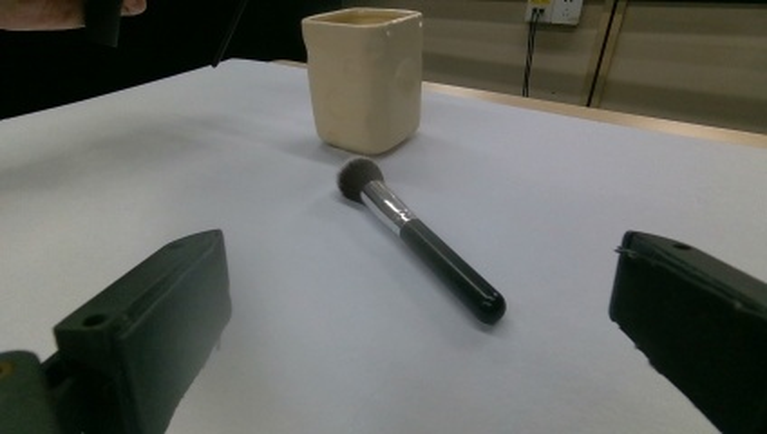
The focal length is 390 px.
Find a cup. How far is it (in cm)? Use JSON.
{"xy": [362, 40], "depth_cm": 29.2}
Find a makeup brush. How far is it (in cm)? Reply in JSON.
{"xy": [362, 188], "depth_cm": 28.1}
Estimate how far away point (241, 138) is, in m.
0.398
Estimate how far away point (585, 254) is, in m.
0.237
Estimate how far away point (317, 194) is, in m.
0.304
